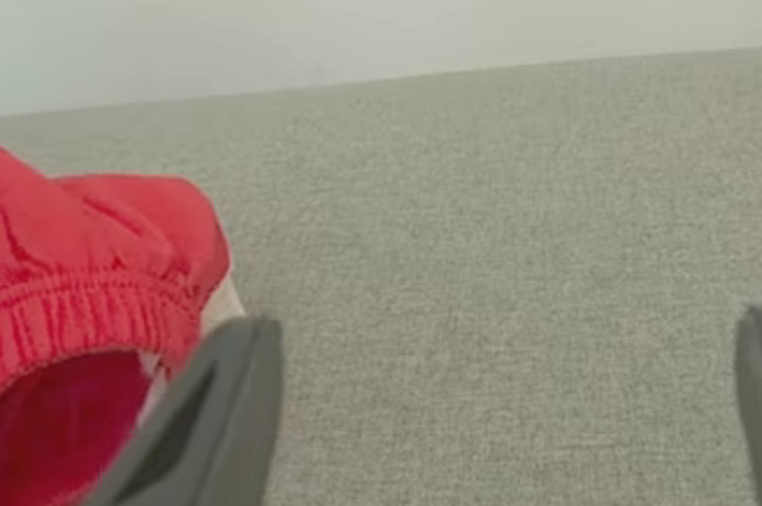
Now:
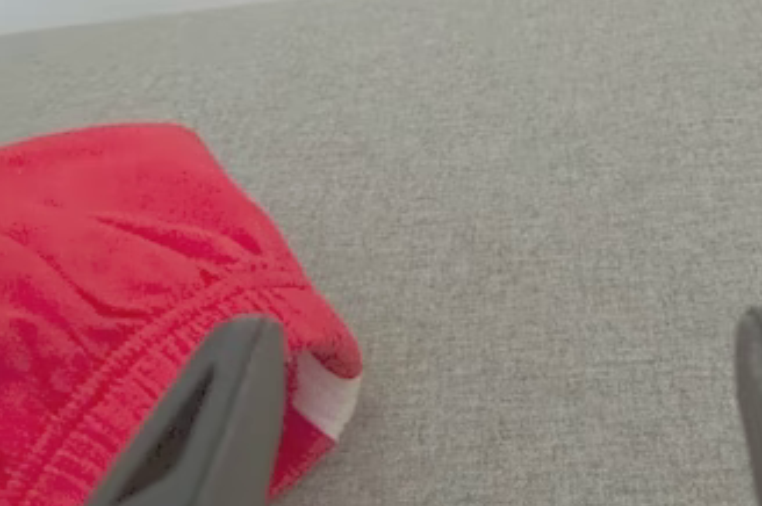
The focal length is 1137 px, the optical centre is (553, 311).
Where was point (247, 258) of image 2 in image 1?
hidden
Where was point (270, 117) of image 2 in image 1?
[270, 207]
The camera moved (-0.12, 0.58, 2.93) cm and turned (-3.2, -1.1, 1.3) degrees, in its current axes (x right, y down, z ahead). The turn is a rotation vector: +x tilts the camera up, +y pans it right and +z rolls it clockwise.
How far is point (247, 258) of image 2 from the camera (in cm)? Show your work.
Same point in image 1: hidden, so can't triangulate
Depth by eye ≈ 23.2 cm
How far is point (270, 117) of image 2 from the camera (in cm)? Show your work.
Same point in image 1: (270, 207)
Lens distortion: small
Without the rotation = (270, 207) rotated by (3.2, 1.1, -1.3) degrees = (288, 149)
Parallax in y = 149 - 117 = 32 px
Pixels from centre = 149 - 311 = -162 px
Depth = (focal length * move down - pixels from centre * move ahead) / parallax = (1137 * 0.58 - (-162) * 2.93) / 32 = (659.46 - (-474.66)) / 32 = 1134.12 / 32 = 35.4 cm
